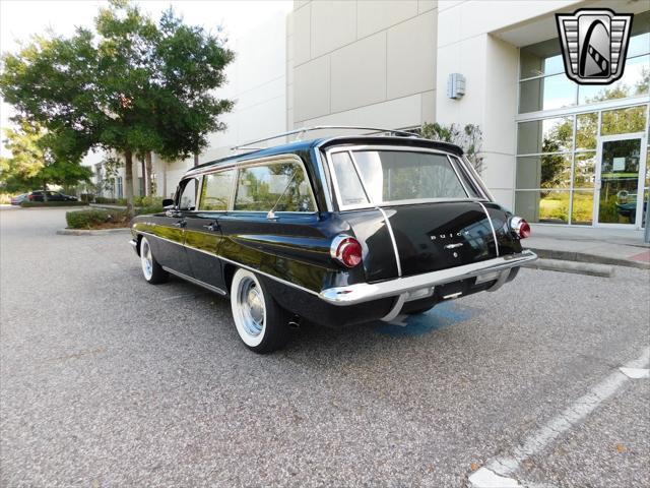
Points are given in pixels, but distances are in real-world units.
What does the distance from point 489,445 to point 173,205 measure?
15.6 ft

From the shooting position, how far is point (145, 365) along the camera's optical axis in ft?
11.1

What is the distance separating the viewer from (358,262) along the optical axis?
274cm

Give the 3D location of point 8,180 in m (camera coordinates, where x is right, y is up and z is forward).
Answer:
(-26.82, 5.38, 35.34)

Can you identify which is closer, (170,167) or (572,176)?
(572,176)

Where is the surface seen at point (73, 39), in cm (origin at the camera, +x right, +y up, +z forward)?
(-803, 653, 1331)

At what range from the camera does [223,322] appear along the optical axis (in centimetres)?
445

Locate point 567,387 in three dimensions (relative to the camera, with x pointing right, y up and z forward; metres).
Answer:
(1.67, -0.99, 2.88)

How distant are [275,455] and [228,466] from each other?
246 millimetres

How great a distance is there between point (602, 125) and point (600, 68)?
1518mm

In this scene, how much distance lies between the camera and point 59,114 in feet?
46.0

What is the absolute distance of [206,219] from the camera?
4.35 metres

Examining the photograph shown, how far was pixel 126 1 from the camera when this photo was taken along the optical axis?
14203 mm

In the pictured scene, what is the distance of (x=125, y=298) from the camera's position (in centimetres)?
560

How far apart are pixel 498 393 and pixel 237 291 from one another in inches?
90.8

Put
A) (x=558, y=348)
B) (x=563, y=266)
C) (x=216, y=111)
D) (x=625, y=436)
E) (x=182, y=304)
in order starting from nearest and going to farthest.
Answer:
(x=625, y=436) < (x=558, y=348) < (x=182, y=304) < (x=563, y=266) < (x=216, y=111)

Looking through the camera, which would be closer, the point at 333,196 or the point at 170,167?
the point at 333,196

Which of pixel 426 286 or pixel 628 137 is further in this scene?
pixel 628 137

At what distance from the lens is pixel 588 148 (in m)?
11.7

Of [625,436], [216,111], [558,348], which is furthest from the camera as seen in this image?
[216,111]

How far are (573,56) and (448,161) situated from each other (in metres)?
10.7

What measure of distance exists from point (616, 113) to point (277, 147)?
11500 mm

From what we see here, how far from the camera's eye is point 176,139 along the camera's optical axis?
15.9 meters
